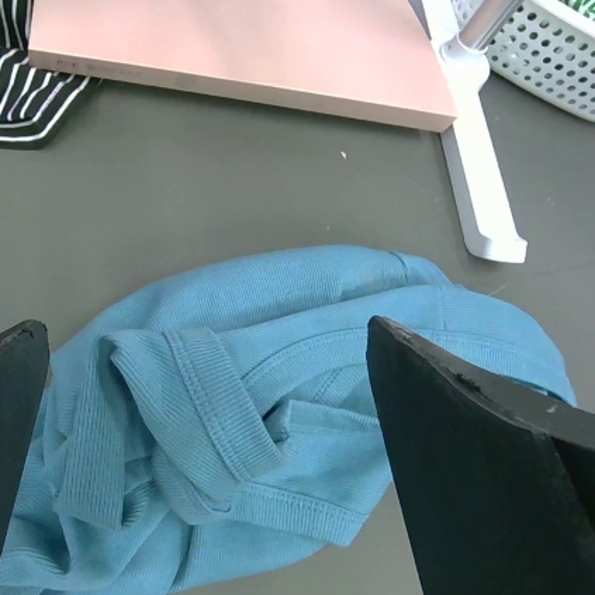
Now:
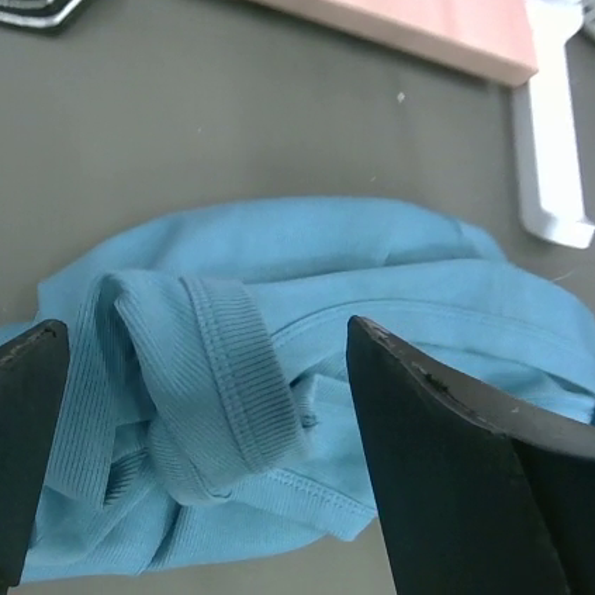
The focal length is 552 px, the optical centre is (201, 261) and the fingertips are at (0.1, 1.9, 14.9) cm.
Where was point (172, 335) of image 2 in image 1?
[159, 376]
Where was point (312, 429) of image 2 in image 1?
[293, 448]
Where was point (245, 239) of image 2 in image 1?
[217, 295]
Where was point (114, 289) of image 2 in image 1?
[109, 347]
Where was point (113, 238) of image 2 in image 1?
[107, 309]
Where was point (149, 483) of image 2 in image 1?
[161, 511]
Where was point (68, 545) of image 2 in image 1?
[98, 570]
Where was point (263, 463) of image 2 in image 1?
[251, 478]
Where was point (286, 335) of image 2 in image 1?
[260, 370]
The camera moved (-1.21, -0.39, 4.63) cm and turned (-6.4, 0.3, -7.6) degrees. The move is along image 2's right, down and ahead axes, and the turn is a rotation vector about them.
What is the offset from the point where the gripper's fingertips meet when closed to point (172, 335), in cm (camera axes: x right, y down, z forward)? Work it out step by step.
Same point in image 1: (159, 376)
Lens distortion: small
Without the rotation = (159, 376) rotated by (6.4, -0.3, 7.6) degrees = (146, 306)
Parallax in y = 306 − 335 = -29 px
Pixels from centre = 306 − 261 = 45 px
Depth = (focal length × move down − pixels from centre × move ahead) ÷ parallax = (552 × (-0.39) − 45 × 4.63) ÷ (-29) = (-215.28 − 208.35) ÷ (-29) = -423.63 ÷ (-29) = 14.6 cm
Right of the camera = (x − centre x) × depth ÷ focal length = (172 − 201) × 14.6 ÷ 552 = -0.8 cm
Down from the camera = (y − centre y) × depth ÷ focal length = (335 − 261) × 14.6 ÷ 552 = 2.0 cm
Offset = (right, down, depth) − fingertips = (-0.8, 2.0, 14.6) − (0.1, 1.9, 14.9) = (-0.9, 0.1, -0.3) cm
Between the fingers? yes
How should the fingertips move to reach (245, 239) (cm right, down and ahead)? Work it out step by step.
Same point in image 1: (217, 295)
Lens distortion: small
Without the rotation = (217, 295) rotated by (6.4, -0.3, 7.6) degrees = (214, 235)
Parallax in x = 214 − 245 = -31 px
Pixels from centre = 214 − 201 = 13 px
Depth = (focal length × move right − pixels from centre × move ahead) ÷ parallax = (552 × (-1.21) − 13 × 4.63) ÷ (-31) = (-667.92 − 60.19) ÷ (-31) = -728.11 ÷ (-31) = 23.5 cm
Right of the camera = (x − centre x) × depth ÷ focal length = (245 − 201) × 23.5 ÷ 552 = 1.9 cm
Down from the camera = (y − centre y) × depth ÷ focal length = (239 − 261) × 23.5 ÷ 552 = -0.9 cm
Offset = (right, down, depth) − fingertips = (1.9, -0.9, 23.5) − (0.1, 1.9, 14.9) = (1.8, -2.8, 8.6) cm
Between the fingers? no
